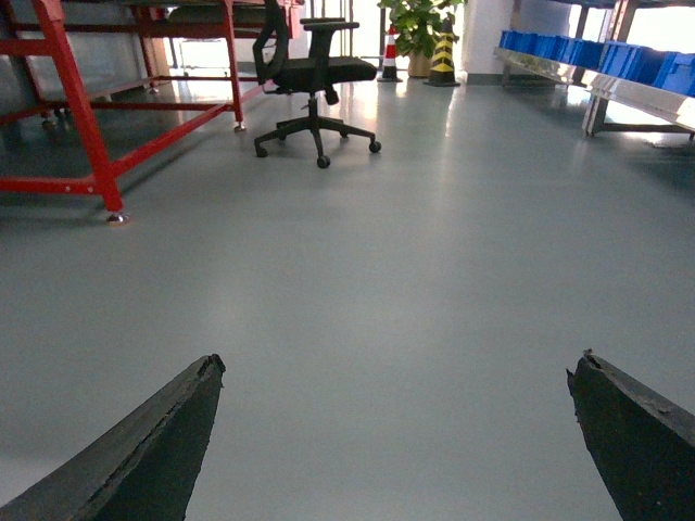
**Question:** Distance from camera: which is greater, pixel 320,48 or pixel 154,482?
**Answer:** Pixel 320,48 is further.

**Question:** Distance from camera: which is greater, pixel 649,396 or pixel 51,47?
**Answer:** Pixel 51,47 is further.

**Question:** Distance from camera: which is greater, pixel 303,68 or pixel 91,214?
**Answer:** Pixel 303,68 is further.

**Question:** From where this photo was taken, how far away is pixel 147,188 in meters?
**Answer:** Looks like 1.85 meters.

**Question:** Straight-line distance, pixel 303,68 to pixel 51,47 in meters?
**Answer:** approx 0.99 meters

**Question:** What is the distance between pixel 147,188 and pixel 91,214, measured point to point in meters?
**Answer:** Estimated: 0.29 meters.

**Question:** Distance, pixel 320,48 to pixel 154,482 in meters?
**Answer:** Somewhere around 2.06 meters.

